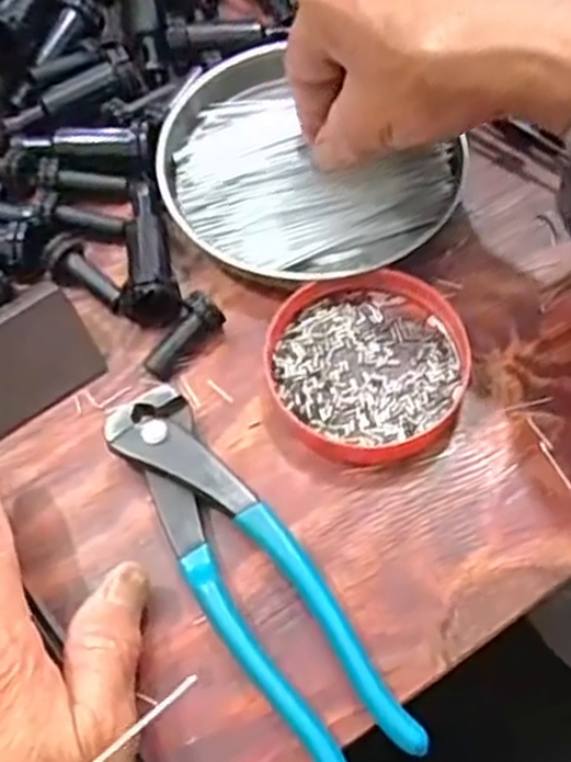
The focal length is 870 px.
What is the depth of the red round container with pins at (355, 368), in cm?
35.1
